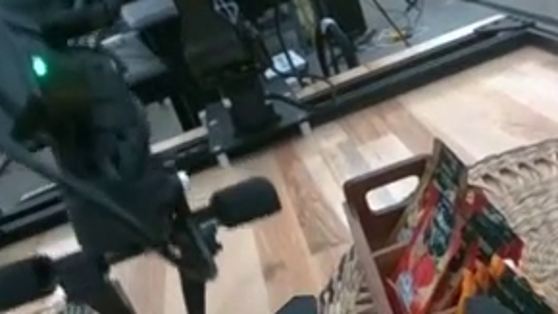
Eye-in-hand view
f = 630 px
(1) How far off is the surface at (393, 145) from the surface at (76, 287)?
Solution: Around 379 mm
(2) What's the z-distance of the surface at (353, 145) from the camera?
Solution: Around 691 mm
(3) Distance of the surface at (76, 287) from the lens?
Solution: Around 377 mm
